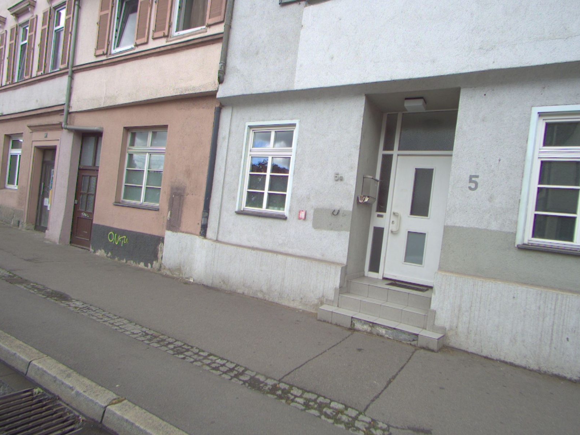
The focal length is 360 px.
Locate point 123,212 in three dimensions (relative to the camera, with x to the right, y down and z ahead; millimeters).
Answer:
(-3959, -122, 8507)

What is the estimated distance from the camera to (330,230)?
579 centimetres

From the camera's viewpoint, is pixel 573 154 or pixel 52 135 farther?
pixel 52 135

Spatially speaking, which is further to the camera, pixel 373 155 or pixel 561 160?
pixel 373 155

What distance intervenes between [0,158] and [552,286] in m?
16.0

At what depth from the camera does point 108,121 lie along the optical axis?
9048 millimetres

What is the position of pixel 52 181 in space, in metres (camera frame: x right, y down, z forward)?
(-6.83, -0.99, 10.33)

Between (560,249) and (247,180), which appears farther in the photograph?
(247,180)

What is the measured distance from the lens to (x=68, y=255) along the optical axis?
8427mm

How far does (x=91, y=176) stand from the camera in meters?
9.71

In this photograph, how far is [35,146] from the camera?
11.0 meters

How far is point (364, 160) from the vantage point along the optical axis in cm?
582

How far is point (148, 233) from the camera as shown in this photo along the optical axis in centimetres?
802

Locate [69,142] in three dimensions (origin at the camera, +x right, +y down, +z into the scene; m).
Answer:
(-6.04, -1.98, 9.85)

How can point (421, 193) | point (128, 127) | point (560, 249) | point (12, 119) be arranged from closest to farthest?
point (560, 249)
point (421, 193)
point (128, 127)
point (12, 119)

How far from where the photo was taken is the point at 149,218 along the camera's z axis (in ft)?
26.3

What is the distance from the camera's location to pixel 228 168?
708cm

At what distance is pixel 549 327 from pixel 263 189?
486 cm

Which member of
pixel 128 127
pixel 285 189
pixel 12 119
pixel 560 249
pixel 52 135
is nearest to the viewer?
pixel 560 249

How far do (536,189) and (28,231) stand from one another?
13.0 m

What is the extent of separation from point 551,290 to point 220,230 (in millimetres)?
5314

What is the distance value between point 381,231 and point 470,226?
2.49 m

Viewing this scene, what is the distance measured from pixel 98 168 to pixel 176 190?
340 cm
